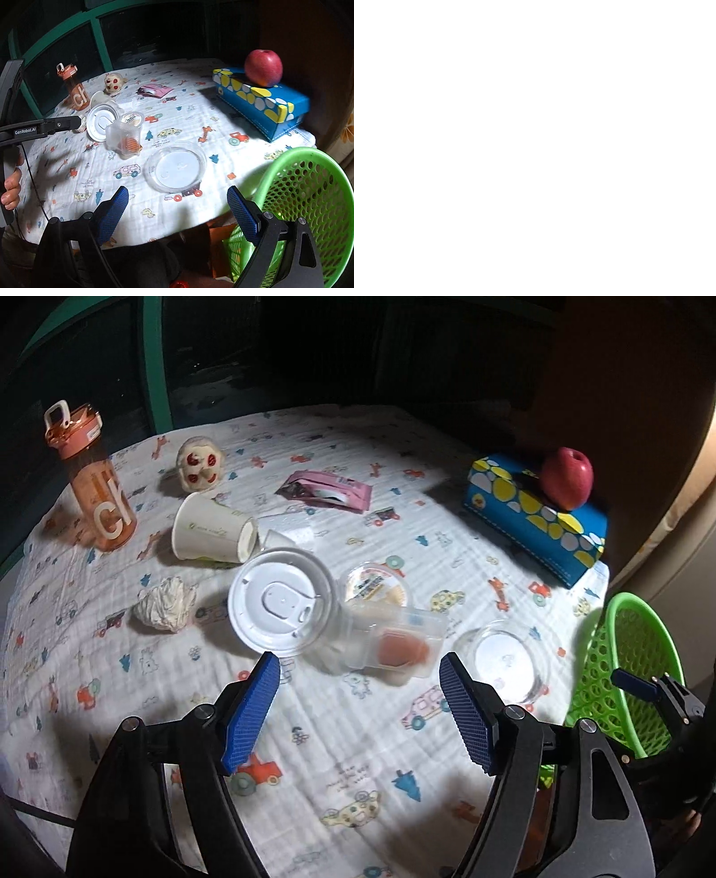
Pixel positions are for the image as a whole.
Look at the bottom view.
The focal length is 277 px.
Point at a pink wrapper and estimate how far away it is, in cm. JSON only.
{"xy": [327, 491], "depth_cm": 34.8}
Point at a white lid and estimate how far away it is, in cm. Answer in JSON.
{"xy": [282, 605], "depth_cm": 23.4}
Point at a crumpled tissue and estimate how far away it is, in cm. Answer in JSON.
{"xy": [166, 603], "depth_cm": 19.6}
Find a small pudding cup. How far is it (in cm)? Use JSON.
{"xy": [374, 583], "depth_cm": 25.3}
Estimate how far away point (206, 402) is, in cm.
42.1
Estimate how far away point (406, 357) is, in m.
0.588
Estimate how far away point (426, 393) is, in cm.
62.4
